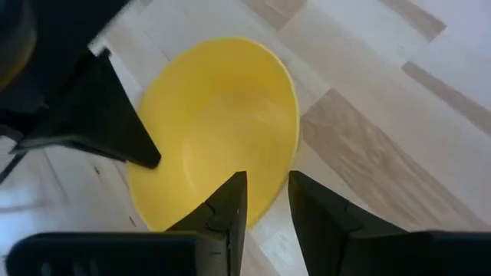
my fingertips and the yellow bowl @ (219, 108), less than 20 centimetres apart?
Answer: yes
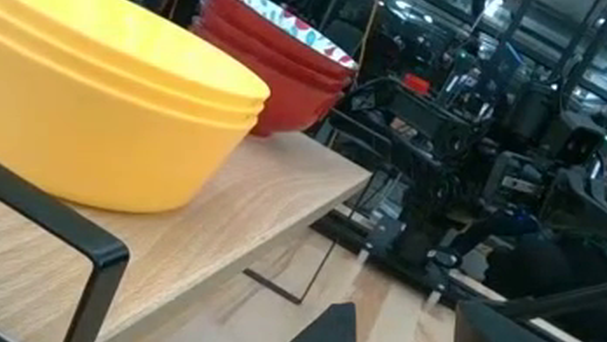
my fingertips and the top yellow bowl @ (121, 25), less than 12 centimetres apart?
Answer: no
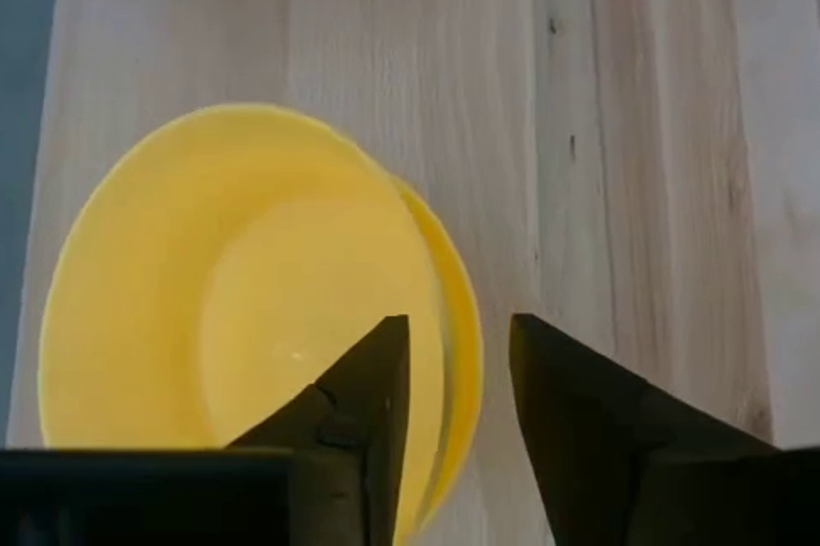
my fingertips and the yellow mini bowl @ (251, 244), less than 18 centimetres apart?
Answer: yes
